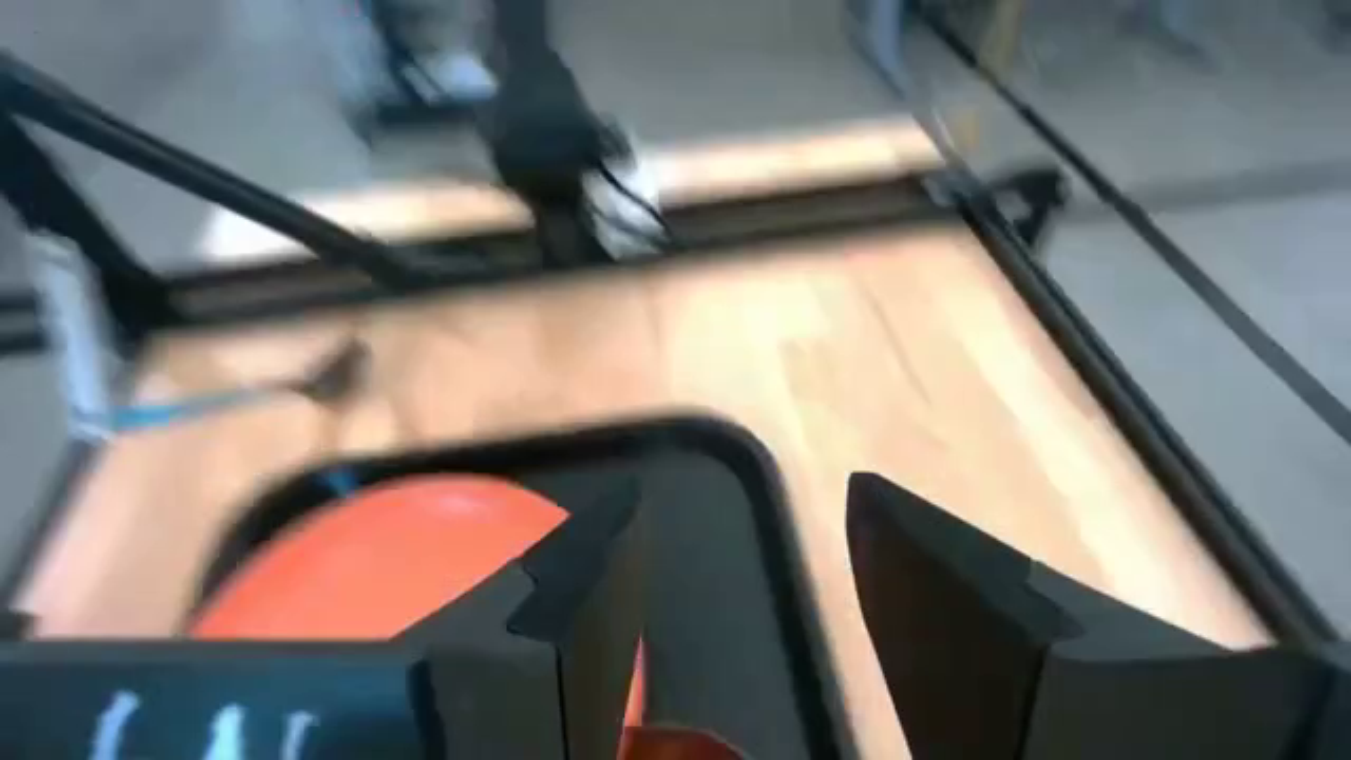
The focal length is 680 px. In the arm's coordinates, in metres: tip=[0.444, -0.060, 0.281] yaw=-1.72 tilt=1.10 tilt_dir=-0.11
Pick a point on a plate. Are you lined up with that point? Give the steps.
Plate: pixel (381, 560)
Where the gripper would land if lowered vertically: below the picture
Error right in the picture ≈ -0.205 m
Error up in the picture ≈ 0.135 m
Picture right, in the arm's axes = (cos(yaw), sin(yaw)) = (cos(-1.72), sin(-1.72)) = (-0.149, -0.989)
Picture up, in the arm's axes = (-sin(yaw), cos(yaw)) = (0.989, -0.149)
Move = error right · picture right + error up · picture up = -0.205 · (-0.149, -0.989) + 0.135 · (0.989, -0.149) = (0.164, 0.183) m
Target = tip + move = (0.444, -0.060) + (0.164, 0.183) = (0.608, 0.123) m
Distance to move = √(0.164² + 0.183²) = 0.246 m
Lined up (within 0.02 m)? 0.246 ≥ 0.02, so no
